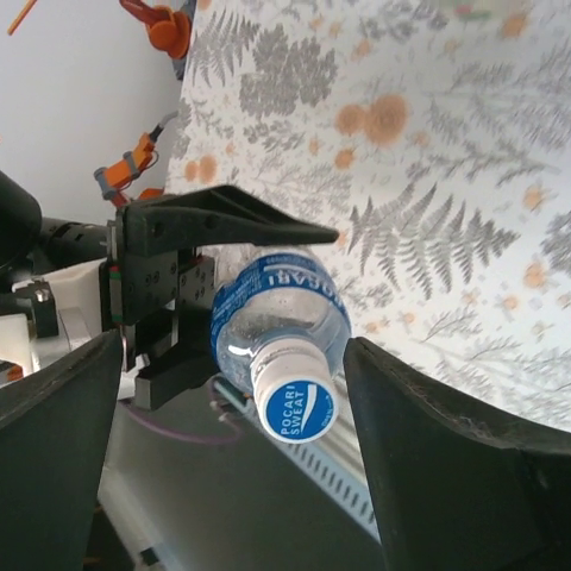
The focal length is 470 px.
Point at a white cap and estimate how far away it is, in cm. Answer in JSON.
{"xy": [295, 393], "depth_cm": 16.4}
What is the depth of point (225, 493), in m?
0.662
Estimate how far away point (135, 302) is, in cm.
23.6
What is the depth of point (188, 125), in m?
0.688
